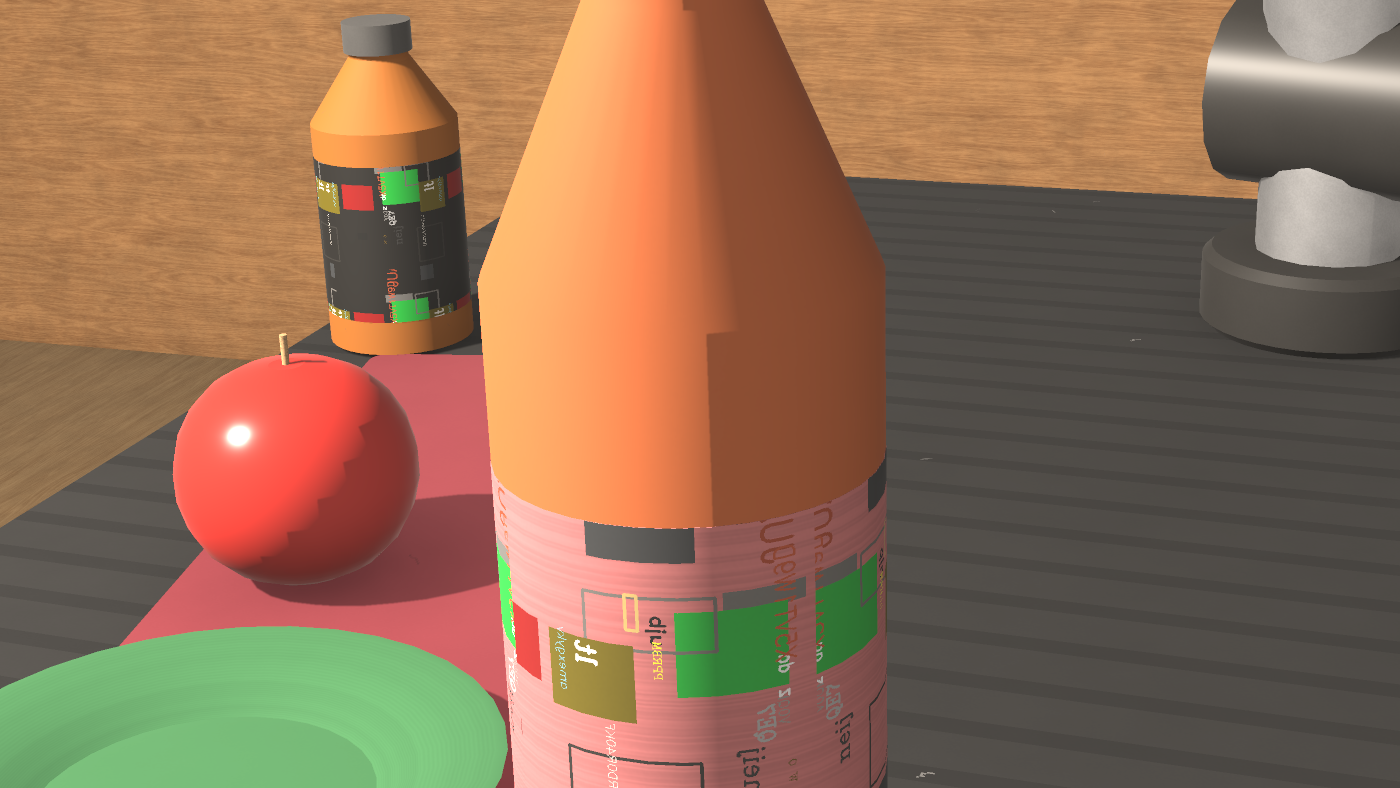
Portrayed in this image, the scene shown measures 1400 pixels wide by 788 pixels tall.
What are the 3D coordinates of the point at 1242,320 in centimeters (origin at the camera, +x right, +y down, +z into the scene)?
(23.4, -3.2, 89.2)

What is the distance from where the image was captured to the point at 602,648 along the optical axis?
0.38 meters

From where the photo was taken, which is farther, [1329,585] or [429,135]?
[429,135]

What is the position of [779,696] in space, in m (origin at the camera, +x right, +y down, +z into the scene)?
(0.015, 0.055, 0.379)

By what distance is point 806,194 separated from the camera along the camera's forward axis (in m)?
0.36

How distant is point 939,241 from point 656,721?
28.06 inches

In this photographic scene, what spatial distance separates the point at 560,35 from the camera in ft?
11.06

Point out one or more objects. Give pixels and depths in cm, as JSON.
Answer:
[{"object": "bottle", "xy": [390, 198], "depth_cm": 89.4}]

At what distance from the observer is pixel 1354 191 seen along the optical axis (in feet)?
2.86

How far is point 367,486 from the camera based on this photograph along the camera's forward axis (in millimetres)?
667

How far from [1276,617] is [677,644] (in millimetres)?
341

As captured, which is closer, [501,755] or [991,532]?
[501,755]

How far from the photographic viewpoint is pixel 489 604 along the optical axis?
2.229ft

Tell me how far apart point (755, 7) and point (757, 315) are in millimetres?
55

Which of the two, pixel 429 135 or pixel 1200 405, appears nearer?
pixel 1200 405

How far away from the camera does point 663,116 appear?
1.159 ft

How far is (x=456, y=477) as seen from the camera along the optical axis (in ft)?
2.57

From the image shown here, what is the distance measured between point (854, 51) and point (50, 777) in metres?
2.76
